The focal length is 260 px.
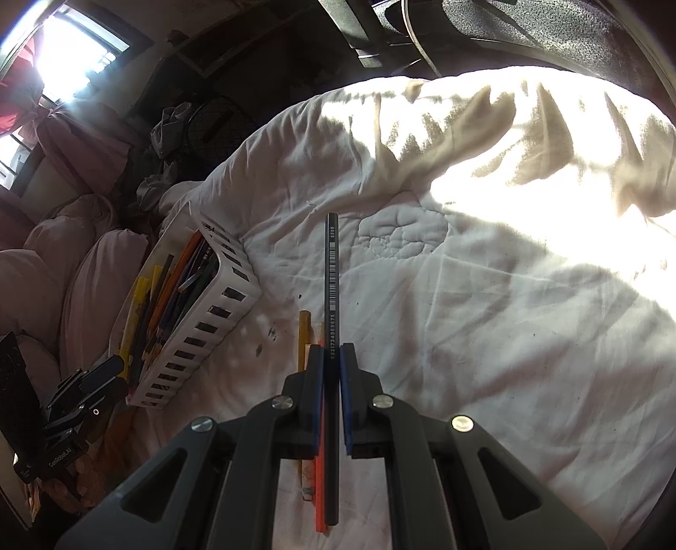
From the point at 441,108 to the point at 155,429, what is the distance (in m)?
0.462

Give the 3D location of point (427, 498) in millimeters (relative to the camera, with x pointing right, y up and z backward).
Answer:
(22, -49, -42)

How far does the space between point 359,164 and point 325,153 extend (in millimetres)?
32

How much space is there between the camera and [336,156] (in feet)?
0.596

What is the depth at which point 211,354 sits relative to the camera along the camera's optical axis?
0.260 m

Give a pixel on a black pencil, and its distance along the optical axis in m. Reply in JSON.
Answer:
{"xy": [331, 275], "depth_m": 0.134}

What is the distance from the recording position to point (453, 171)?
0.429 feet

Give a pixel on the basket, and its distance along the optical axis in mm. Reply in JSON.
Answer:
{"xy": [211, 330], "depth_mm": 245}

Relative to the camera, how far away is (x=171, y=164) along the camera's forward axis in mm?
510

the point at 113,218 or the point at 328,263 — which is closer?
the point at 328,263

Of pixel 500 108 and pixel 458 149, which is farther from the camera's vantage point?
pixel 458 149

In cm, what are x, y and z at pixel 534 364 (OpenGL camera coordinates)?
(9.0, -3.6, -8.5)

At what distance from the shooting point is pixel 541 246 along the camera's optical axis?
10.1 centimetres

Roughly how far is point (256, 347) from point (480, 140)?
9.23 inches

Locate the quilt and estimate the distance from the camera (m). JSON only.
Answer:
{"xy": [465, 317], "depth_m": 0.116}

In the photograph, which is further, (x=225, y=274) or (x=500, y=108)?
(x=225, y=274)

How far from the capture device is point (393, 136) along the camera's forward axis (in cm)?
13.9

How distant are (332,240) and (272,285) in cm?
12.3

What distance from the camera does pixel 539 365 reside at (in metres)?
0.084

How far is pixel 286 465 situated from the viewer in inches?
6.36
